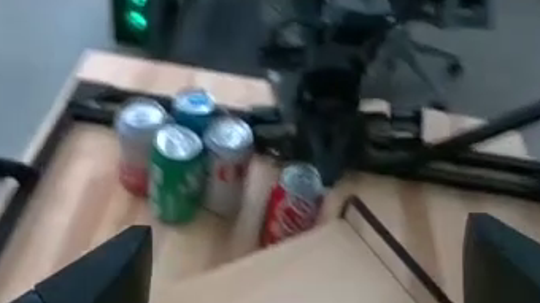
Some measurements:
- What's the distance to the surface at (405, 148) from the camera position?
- It's 0.781 metres away.
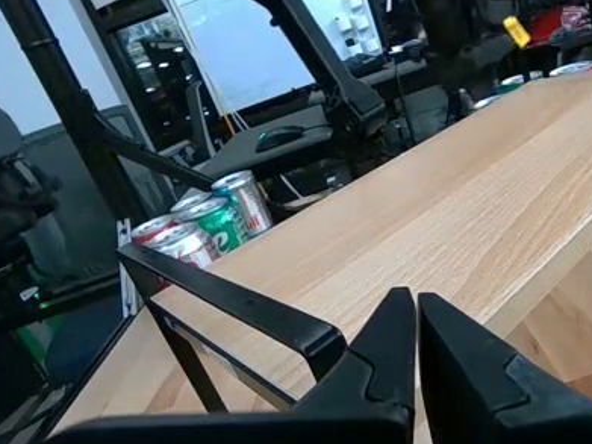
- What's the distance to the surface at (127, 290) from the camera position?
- It's 0.739 metres away.
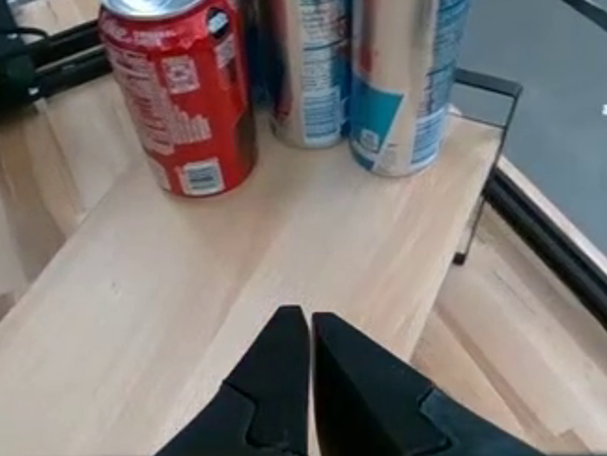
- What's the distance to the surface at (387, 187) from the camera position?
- It's 0.348 metres away.
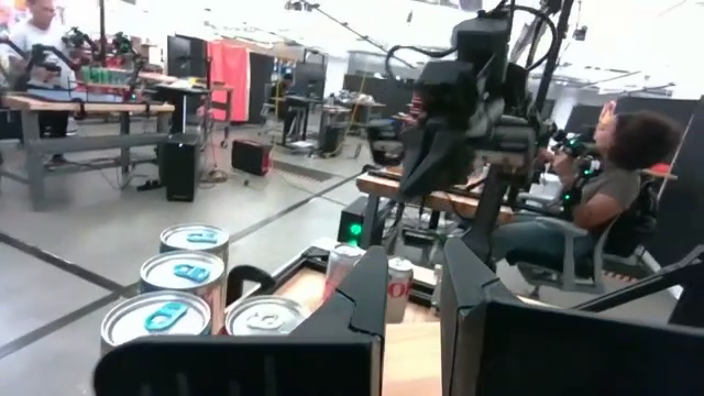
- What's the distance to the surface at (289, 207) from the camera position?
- It's 3.745 metres away.
